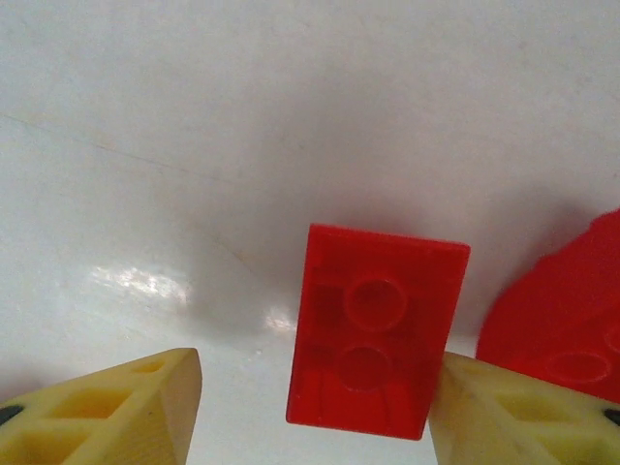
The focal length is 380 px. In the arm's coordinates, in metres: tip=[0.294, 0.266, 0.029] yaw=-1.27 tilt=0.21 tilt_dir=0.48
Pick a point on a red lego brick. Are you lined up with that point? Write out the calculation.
Red lego brick: at (380, 294)
Where the gripper would land: (313, 368)
Gap right in the picture ≈ 0.015 m
Gap up in the picture ≈ 0.024 m
Picture right, in the arm's axes = (cos(yaw), sin(yaw)) = (cos(-1.27), sin(-1.27)) = (0.296, -0.955)
Picture up, in the arm's axes = (-sin(yaw), cos(yaw)) = (0.955, 0.296)
Move = gap right × picture right + gap up × picture up = 0.015 × (0.296, -0.955) + 0.024 × (0.955, 0.296) = (0.027, -0.007) m
New position = tip + move = (0.294, 0.266) + (0.027, -0.007) = (0.321, 0.259) m
Distance to move = √(0.027² + (-0.007)²) = 0.028 m
Lined up (within 0.02 m)? 0.028 ≥ 0.02, so no
